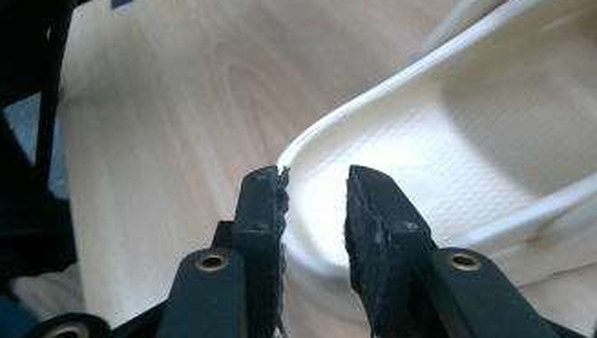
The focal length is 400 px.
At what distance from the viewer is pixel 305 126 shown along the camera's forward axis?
0.231 metres

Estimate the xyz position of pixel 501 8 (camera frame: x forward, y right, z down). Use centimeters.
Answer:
(17.2, 8.5, -6.8)

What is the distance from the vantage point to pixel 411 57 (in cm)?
24.6

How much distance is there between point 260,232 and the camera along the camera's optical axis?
0.074 m

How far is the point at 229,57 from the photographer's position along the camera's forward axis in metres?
0.279

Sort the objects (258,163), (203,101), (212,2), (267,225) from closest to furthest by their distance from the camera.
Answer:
(267,225) → (258,163) → (203,101) → (212,2)

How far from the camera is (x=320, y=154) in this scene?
6.51 inches

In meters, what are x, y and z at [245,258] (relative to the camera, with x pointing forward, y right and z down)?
(0.074, -0.010, 0.017)

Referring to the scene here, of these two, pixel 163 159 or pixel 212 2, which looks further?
pixel 212 2

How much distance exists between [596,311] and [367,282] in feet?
0.411

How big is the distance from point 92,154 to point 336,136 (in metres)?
0.173

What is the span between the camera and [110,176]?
239mm

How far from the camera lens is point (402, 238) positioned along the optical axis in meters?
0.072

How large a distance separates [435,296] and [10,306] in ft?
0.706

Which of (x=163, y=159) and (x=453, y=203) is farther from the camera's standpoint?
(x=163, y=159)

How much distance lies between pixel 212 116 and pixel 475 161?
15.5 centimetres

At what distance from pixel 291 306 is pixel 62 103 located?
0.234 metres

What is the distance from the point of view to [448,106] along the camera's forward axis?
175mm

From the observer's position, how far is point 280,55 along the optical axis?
26.9 centimetres

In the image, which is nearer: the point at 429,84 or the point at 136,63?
the point at 429,84

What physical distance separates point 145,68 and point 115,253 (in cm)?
14.6

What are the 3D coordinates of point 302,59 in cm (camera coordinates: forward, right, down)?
(26.3, 0.2, -7.2)

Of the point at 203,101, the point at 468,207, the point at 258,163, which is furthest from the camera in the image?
the point at 203,101
